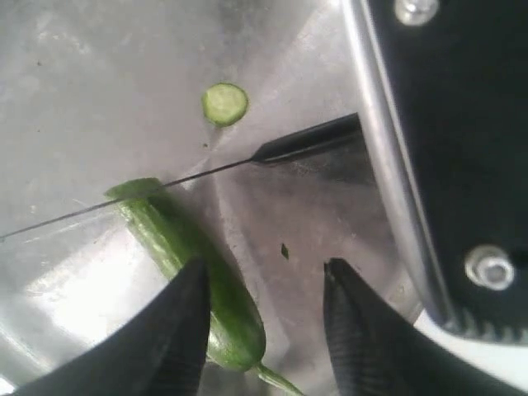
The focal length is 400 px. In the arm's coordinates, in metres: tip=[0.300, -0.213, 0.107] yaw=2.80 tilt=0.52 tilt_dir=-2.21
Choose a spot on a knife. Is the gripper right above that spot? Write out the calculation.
Knife: at (307, 142)
Going straight down, the gripper lands at: (237, 266)
Gap right in the image ≈ 0.036 m
Gap up in the image ≈ 0.064 m
Image right, in the arm's axes = (cos(yaw), sin(yaw)) = (cos(2.80), sin(2.80)) = (-0.942, 0.335)
Image up, in the arm's axes = (-sin(yaw), cos(yaw)) = (-0.335, -0.942)
Move = gap right · image right + gap up · image up = 0.036 · (-0.942, 0.335) + 0.064 · (-0.335, -0.942) = (-0.055, -0.048) m
Goal = tip + move = (0.300, -0.213) + (-0.055, -0.048) = (0.245, -0.261) m
Length of the move = √((-0.055)² + (-0.048)²) = 0.073 m
Lined up (within 0.02 m)? 0.073 ≥ 0.02, so no
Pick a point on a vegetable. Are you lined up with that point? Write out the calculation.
Vegetable: at (196, 241)
Going straight down, the gripper lands at: (237, 266)
Gap right in the image ≈ -0.020 m
Gap up in the image ≈ 0.013 m
Image right, in the arm's axes = (cos(yaw), sin(yaw)) = (cos(2.80), sin(2.80)) = (-0.942, 0.335)
Image up, in the arm's axes = (-sin(yaw), cos(yaw)) = (-0.335, -0.942)
Move = gap right · image right + gap up · image up = -0.020 · (-0.942, 0.335) + 0.013 · (-0.335, -0.942) = (0.014, -0.019) m
Goal = tip + move = (0.300, -0.213) + (0.014, -0.019) = (0.314, -0.232) m
Length of the move = √(0.014² + (-0.019)²) = 0.024 m
Lined up (within 0.02 m)? 0.024 ≥ 0.02, so no
